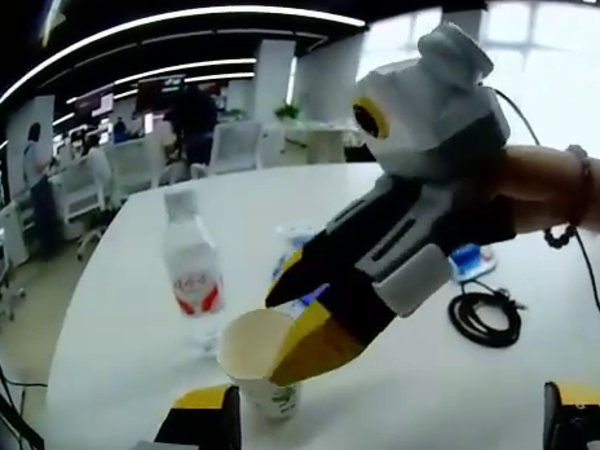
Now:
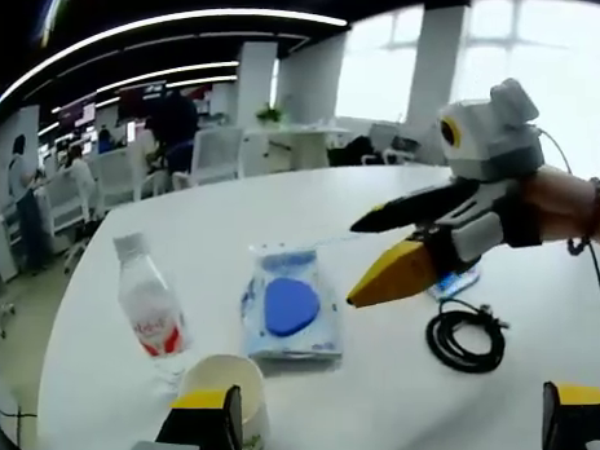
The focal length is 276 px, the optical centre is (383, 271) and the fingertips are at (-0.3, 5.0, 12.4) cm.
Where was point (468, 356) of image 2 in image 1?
[488, 331]
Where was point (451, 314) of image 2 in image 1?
[471, 295]
